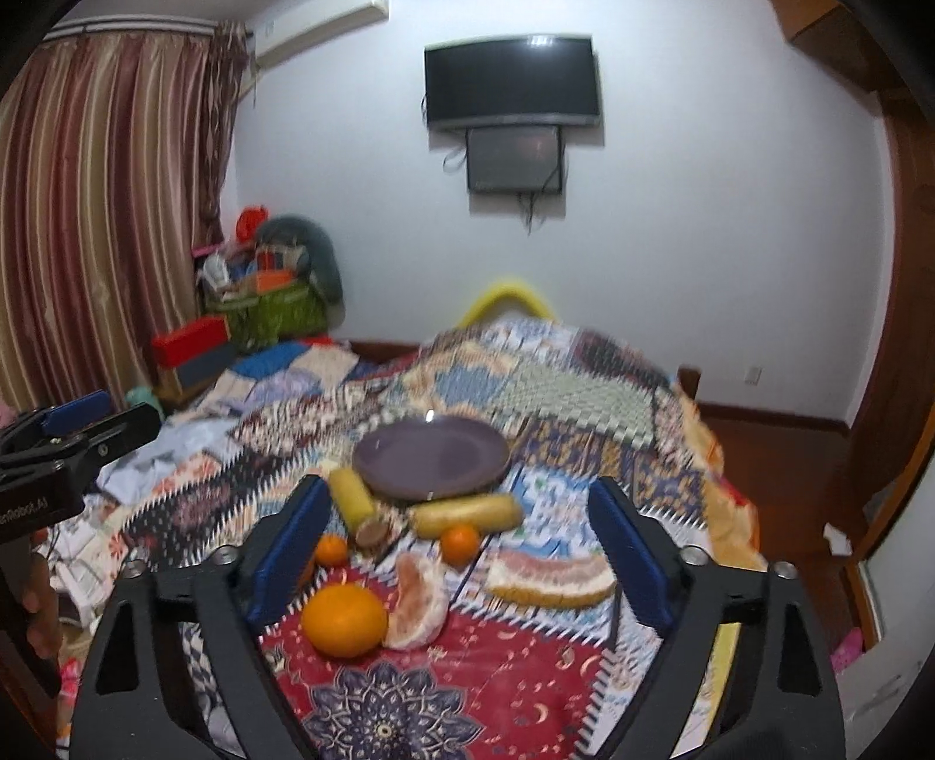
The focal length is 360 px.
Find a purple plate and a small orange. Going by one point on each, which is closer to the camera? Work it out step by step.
Purple plate: pixel (414, 460), depth ≈ 44.4 cm
Small orange: pixel (462, 539), depth ≈ 29.3 cm
Compare the depths: 29.3 < 44.4
Answer: small orange
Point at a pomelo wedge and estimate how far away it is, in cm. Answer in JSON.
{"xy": [420, 613], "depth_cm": 23.1}
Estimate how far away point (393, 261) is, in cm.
164.6
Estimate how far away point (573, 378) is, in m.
0.649
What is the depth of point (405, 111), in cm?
128.3
